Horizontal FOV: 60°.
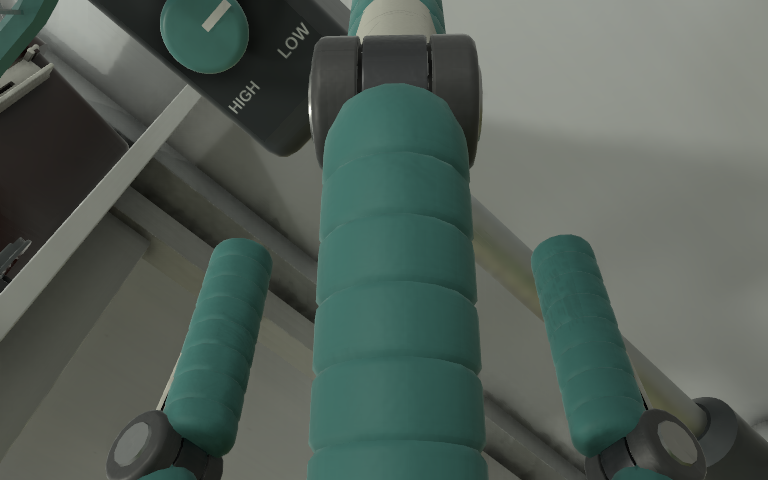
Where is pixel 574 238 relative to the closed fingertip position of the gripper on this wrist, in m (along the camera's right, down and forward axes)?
(0.038, 0.006, 0.013)

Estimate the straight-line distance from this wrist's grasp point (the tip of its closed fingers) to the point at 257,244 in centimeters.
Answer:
3.6

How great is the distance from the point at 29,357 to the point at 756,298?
75.4 centimetres

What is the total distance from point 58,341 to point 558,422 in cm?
66.4

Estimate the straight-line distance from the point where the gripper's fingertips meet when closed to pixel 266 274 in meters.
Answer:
0.035

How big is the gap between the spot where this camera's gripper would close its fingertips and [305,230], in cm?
67.9

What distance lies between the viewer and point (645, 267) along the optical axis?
766 millimetres

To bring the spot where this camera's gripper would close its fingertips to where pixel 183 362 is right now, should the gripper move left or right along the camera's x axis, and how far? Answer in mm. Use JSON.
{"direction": "left", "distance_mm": 41}

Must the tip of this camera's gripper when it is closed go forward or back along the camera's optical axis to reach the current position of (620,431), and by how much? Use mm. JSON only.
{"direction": "back", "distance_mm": 18}

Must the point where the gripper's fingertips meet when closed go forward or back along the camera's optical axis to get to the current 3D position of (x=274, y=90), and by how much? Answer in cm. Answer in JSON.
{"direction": "forward", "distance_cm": 13.9}

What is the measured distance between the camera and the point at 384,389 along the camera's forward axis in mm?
48

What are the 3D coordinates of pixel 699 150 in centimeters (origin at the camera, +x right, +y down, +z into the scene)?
(31.5, -8.9, 67.1)

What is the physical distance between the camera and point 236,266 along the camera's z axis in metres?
0.142

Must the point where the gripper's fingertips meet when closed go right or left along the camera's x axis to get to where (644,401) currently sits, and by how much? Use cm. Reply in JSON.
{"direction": "right", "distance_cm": 4.4}

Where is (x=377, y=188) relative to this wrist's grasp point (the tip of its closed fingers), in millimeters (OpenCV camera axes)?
(-4, 2, -77)

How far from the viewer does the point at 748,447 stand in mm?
384

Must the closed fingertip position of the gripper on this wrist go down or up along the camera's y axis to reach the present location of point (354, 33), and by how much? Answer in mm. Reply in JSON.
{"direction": "up", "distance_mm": 21}

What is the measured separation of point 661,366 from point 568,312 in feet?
2.636

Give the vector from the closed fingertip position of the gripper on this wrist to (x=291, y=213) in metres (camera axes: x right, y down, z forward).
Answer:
(-0.112, -0.025, 0.660)

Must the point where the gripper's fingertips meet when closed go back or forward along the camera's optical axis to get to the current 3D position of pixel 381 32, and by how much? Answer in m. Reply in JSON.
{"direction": "back", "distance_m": 0.059}
